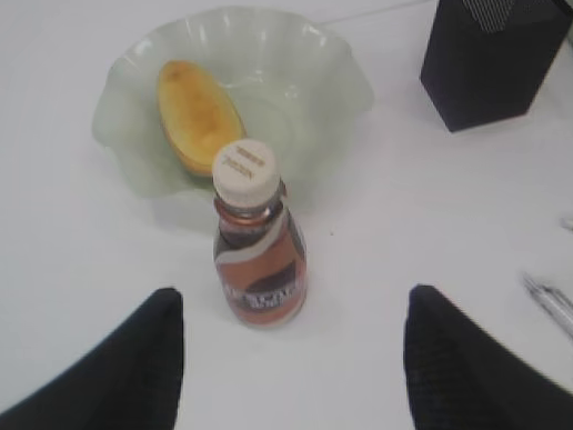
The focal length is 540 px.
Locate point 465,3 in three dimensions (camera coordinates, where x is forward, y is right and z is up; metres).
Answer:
(0.419, 0.140, 0.164)

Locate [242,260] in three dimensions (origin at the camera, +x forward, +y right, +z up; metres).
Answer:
(0.306, -0.024, -0.025)

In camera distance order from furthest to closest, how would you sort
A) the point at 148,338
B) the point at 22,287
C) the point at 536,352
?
the point at 22,287 > the point at 536,352 > the point at 148,338

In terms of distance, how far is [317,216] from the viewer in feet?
1.420

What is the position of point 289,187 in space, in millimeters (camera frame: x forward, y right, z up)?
(447, 2, 23)

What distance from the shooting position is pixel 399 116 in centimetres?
48.0

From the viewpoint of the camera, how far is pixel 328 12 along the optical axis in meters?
0.553

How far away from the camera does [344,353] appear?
0.379m

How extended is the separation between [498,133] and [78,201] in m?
0.357

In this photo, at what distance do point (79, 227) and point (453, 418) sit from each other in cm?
39.6

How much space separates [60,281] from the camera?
41.5 cm

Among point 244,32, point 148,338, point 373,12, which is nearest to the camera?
point 148,338

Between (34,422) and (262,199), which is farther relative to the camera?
(262,199)

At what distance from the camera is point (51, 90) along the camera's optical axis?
20.22 inches

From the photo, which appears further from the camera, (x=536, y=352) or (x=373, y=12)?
(x=373, y=12)

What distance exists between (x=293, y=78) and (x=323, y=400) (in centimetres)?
27.5

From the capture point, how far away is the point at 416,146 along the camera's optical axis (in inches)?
18.22

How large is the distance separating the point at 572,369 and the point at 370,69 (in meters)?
0.298

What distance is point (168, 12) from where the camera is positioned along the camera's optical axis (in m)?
0.561

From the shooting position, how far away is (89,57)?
534 millimetres

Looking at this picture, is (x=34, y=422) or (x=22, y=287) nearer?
(x=34, y=422)

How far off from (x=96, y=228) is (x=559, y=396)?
0.405 m

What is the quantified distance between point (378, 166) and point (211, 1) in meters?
0.268
